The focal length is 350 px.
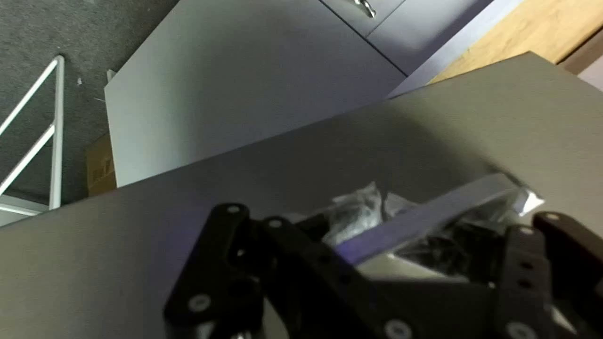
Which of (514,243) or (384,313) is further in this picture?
(514,243)

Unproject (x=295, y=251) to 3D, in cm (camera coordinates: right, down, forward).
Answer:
(-0.2, 2.3, 9.8)

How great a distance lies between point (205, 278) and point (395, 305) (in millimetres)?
48

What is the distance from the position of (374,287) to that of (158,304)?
9.0cm

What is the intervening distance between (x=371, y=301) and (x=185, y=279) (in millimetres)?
49

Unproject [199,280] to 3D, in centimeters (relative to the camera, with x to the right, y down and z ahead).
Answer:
(-2.7, 2.8, 8.9)

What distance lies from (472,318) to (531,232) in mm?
50

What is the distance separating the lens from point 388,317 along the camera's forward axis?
0.071m

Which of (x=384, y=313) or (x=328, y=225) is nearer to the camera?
(x=384, y=313)

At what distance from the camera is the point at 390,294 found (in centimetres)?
7.8

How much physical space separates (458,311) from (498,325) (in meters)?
0.015

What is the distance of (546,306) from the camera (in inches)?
3.03

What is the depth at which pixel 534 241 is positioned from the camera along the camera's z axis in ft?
0.355

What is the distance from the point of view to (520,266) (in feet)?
0.300

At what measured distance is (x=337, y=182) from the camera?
168 mm

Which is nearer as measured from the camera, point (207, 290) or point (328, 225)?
point (207, 290)

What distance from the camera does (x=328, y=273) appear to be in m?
0.089

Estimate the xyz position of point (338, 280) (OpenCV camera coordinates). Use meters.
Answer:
(0.009, 0.027, 0.086)

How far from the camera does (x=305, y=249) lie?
3.88 inches

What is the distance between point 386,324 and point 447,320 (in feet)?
0.071

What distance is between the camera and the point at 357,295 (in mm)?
79
